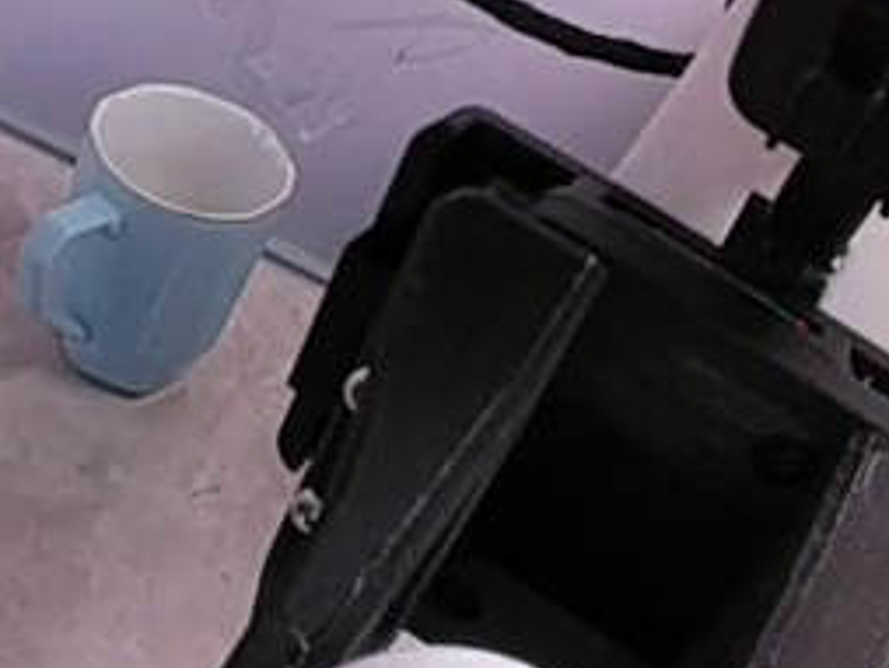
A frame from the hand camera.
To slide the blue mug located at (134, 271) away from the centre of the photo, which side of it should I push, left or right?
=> right
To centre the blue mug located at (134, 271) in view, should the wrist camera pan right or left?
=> left
